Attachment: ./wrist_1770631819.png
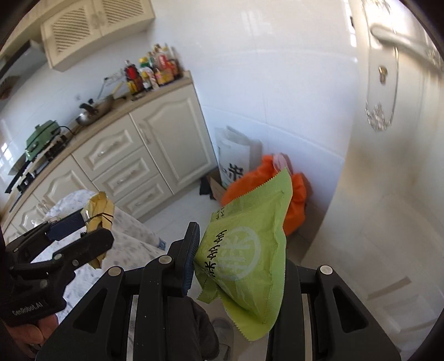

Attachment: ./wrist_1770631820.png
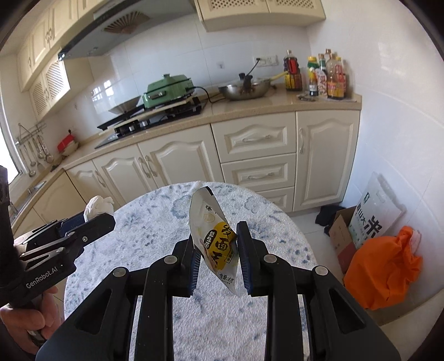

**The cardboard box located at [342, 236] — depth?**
743 mm.

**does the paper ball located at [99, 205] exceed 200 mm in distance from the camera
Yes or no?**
No.

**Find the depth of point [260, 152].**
825 mm.

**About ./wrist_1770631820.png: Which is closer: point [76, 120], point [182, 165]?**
Point [182, 165].

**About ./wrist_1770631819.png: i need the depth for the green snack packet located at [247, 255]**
74 mm.

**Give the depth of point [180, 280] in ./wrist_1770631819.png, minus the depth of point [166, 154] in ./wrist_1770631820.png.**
-784 mm.

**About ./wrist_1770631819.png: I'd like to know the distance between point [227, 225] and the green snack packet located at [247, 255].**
25 mm.

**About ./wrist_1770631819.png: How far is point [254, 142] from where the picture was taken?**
741 mm.

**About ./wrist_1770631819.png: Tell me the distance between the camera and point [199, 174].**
1291 mm.

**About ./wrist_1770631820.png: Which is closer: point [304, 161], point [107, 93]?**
Point [304, 161].

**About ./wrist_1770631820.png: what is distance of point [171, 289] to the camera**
66 mm.

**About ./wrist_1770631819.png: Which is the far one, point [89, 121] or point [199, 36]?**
Point [89, 121].

